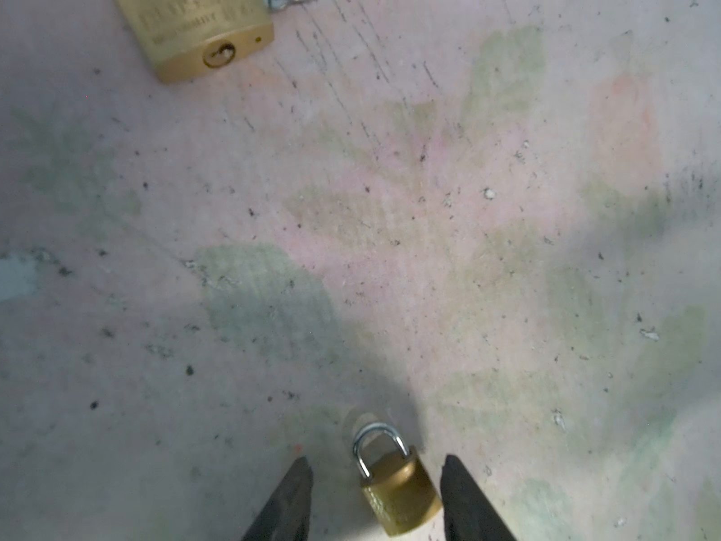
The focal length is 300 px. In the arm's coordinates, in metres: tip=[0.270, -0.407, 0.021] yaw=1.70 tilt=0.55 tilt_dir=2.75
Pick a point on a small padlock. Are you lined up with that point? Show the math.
Small padlock: at (397, 496)
Going straight down, the gripper lands at: (363, 458)
Error right in the picture ≈ 0.008 m
Error up in the picture ≈ -0.009 m
Picture right, in the arm's axes = (cos(yaw), sin(yaw)) = (cos(1.70), sin(1.70)) = (-0.129, 0.992)
Picture up, in the arm's axes = (-sin(yaw), cos(yaw)) = (-0.992, -0.129)
Move = error right · picture right + error up · picture up = 0.008 · (-0.129, 0.992) + (-0.009) · (-0.992, -0.129) = (0.008, 0.009) m
Target = tip + move = (0.270, -0.407) + (0.008, 0.009) = (0.278, -0.398) m
Length of the move = √(0.008² + 0.009²) = 0.012 m
Lined up (within 0.02 m)? 0.012 < 0.02, so yes
